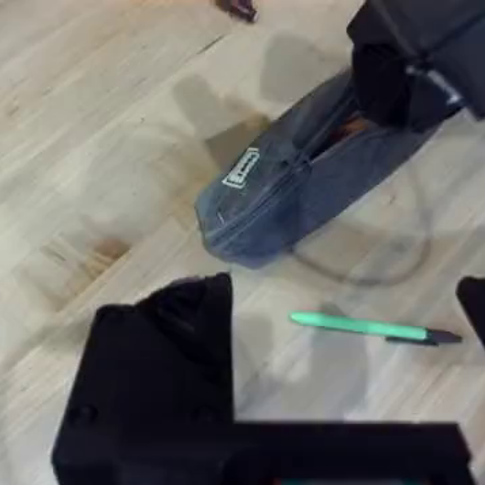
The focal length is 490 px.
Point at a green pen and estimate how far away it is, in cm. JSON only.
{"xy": [402, 333], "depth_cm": 40.3}
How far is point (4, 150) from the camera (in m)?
0.389
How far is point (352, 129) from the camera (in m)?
0.346
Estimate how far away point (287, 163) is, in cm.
32.2
